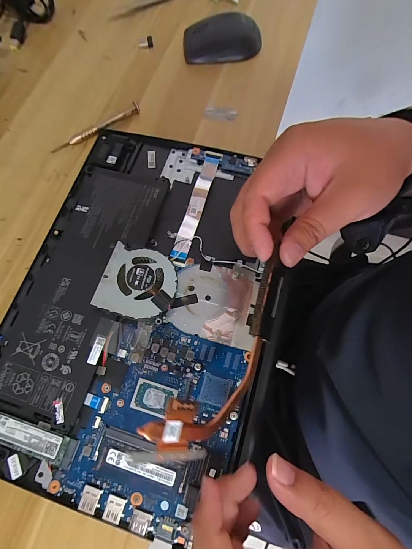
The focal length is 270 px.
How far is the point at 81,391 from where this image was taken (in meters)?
0.210

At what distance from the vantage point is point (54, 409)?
0.201 meters

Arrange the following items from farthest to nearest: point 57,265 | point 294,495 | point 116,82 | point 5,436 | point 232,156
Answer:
point 116,82 > point 232,156 > point 57,265 > point 5,436 > point 294,495

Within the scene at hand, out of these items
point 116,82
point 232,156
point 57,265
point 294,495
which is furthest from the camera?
point 116,82

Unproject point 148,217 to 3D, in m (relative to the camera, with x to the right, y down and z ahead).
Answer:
(-0.062, -0.054, 0.285)

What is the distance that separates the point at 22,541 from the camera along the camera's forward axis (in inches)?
6.56

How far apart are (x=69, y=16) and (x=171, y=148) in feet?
0.942

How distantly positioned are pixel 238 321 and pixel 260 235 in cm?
9.0

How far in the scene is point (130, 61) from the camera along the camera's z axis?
40.0 cm

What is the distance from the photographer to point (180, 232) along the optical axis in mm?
281

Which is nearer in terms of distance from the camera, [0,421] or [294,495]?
[294,495]

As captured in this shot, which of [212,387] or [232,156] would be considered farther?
[232,156]

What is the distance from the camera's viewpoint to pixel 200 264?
273 mm

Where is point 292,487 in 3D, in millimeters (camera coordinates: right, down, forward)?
(43, 109, 128)

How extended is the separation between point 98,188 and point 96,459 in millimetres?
259

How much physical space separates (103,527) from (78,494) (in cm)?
3.1

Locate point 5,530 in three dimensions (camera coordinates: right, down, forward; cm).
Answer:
(-15.4, 19.8, 16.9)

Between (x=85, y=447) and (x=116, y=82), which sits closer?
(x=85, y=447)

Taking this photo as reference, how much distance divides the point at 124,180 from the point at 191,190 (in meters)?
0.072

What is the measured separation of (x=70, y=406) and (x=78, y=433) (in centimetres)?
2.3

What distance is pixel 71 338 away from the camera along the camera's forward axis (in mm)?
228

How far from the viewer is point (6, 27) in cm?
40.5

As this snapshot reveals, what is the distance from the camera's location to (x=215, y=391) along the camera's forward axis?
0.221 meters
